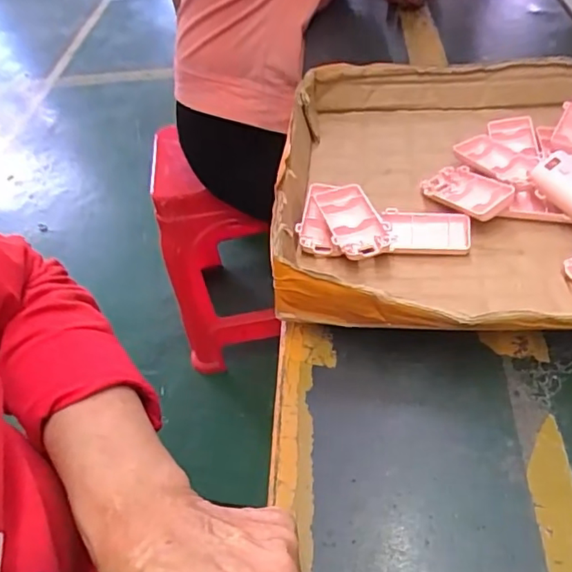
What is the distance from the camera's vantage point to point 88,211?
6.660 feet

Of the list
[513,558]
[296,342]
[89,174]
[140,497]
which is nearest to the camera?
[140,497]

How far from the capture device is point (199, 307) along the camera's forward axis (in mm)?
1210

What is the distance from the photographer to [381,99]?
63.3 centimetres

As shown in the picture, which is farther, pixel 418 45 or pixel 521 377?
pixel 418 45

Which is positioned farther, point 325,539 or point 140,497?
point 325,539

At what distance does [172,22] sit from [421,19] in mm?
1934

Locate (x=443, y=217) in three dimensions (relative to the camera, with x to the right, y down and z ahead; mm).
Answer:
(146, -61, 497)

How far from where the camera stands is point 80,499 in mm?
266

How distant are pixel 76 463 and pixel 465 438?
241mm

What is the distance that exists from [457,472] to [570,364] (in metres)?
0.129

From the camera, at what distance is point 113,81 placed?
2035 millimetres

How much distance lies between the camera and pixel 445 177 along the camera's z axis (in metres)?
0.545

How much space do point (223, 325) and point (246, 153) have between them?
456 millimetres

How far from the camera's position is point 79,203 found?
2.036 m

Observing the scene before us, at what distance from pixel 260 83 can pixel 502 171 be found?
44.7 centimetres

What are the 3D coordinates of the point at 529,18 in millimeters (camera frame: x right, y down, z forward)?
(339, -365, 766)

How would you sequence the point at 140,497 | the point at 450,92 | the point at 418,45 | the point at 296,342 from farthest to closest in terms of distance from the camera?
the point at 418,45, the point at 450,92, the point at 296,342, the point at 140,497

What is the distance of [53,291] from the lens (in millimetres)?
354

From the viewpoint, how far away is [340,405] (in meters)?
0.396

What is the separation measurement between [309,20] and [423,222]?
48.5 cm

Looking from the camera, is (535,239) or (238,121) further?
(238,121)

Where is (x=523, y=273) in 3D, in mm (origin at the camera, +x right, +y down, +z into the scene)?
(204, -10, 450)
